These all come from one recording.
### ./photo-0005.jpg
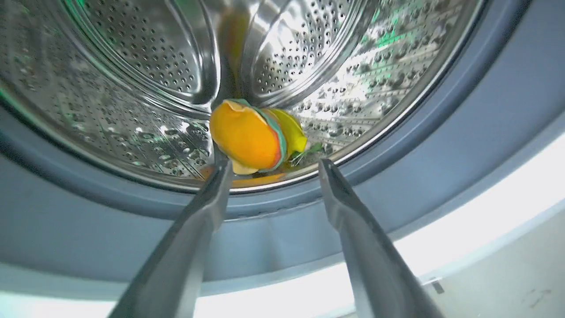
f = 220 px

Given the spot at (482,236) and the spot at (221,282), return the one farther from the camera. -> The spot at (482,236), I'd say.
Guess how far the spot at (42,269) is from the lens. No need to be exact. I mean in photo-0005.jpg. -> Estimated at 87 mm.
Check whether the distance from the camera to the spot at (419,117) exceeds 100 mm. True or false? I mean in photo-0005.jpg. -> true
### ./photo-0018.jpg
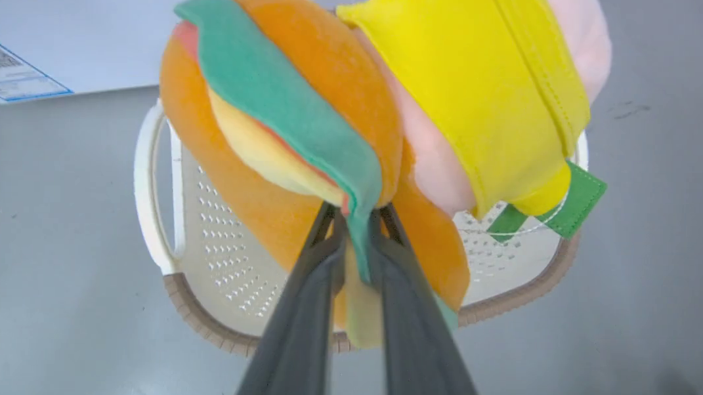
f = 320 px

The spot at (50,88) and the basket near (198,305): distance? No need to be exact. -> 288 mm or so.
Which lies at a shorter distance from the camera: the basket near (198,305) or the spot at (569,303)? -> Should be the basket near (198,305).
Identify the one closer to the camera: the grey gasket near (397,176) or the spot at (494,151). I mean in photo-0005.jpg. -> The spot at (494,151) sits closer.
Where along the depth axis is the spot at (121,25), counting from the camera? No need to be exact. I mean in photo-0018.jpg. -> The camera is 247 mm from the spot at (121,25).
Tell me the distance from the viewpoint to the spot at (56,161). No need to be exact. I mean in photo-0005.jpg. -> I'd say 117 mm.
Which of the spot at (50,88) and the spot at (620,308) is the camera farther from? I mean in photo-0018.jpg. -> Looks like the spot at (620,308).
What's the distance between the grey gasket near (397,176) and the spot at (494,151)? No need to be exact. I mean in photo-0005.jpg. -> About 66 mm, straight-line.
